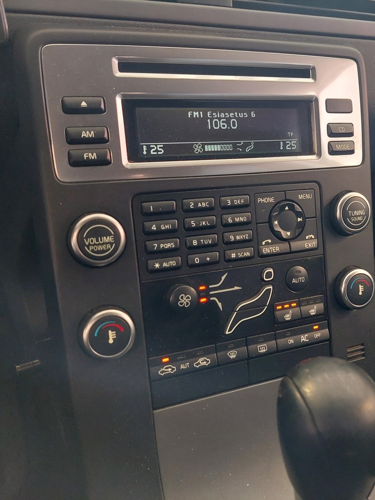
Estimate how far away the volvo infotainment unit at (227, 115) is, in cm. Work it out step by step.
Edges: (46, 111), (360, 97)
Actual span ≈ 20.4 cm
Span in pixels = √((360 - 46)² + (111 - 97)²) = 314 px
Focal length ≈ 480 px
Depth = focal length · actual span / span in pixels = 480 · 20.4 / 314 = 31.2 cm
